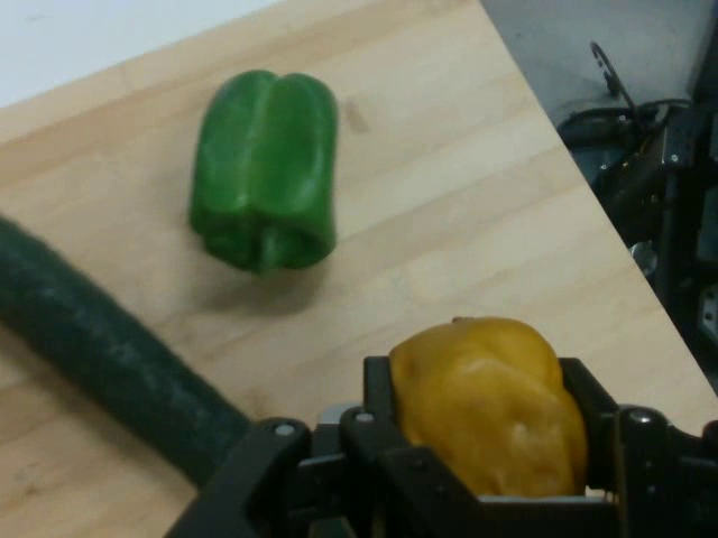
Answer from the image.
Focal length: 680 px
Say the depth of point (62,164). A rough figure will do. Around 35cm
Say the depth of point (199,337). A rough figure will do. Around 33cm
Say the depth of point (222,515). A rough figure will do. Around 10cm
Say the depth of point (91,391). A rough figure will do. Around 30cm
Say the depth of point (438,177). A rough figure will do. Around 36cm
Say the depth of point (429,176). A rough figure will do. Around 36cm
